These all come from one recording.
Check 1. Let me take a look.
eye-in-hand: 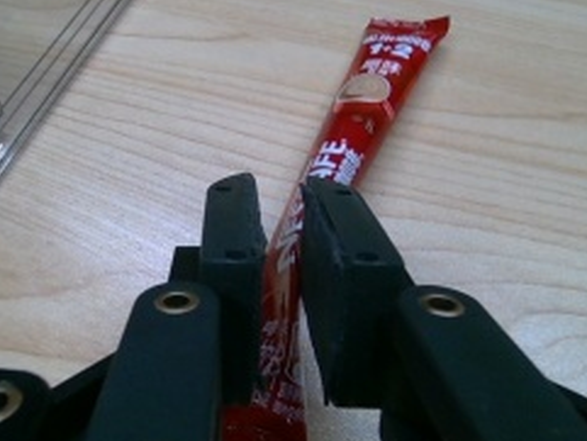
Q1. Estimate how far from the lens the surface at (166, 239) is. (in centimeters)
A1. 13.9 centimeters.

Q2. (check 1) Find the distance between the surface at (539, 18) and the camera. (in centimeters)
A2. 19.3 centimeters.

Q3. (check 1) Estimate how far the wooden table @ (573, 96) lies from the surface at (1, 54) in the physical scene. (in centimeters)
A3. 18.7 centimeters.

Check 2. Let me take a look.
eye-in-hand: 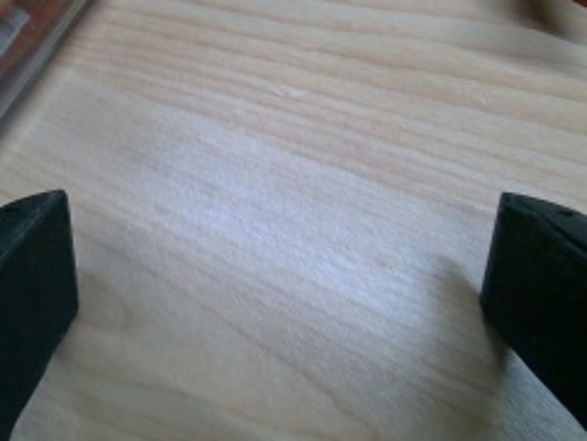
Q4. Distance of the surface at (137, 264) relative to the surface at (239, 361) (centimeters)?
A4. 2.8 centimeters.

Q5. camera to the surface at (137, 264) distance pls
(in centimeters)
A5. 10.3 centimeters.

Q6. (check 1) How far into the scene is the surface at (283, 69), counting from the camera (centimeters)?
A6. 17.5 centimeters.

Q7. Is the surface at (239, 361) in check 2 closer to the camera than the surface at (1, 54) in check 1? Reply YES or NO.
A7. YES.

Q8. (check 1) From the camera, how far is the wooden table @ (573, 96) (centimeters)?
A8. 17.3 centimeters.

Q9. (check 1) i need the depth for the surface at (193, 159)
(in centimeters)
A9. 15.4 centimeters.

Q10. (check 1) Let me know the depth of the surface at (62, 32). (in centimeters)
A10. 17.7 centimeters.

